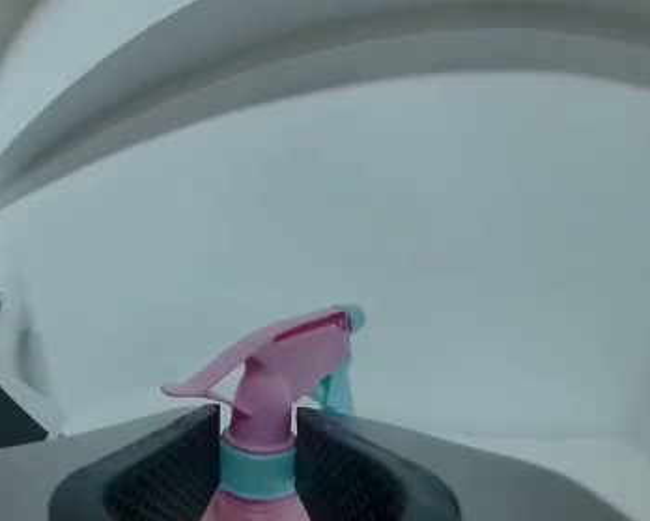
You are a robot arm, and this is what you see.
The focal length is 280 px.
range to the spot at pixel x=466, y=124 (centimetres): 39.4
range to the spot at pixel x=105, y=299 (centimetres): 57.3
range to the spot at pixel x=178, y=266 (centimetres): 51.3
range to the spot at pixel x=251, y=247 (centimetres): 47.2
range to the spot at pixel x=480, y=426 (centimetres): 37.0
range to the spot at pixel x=409, y=368 (centimetres): 40.2
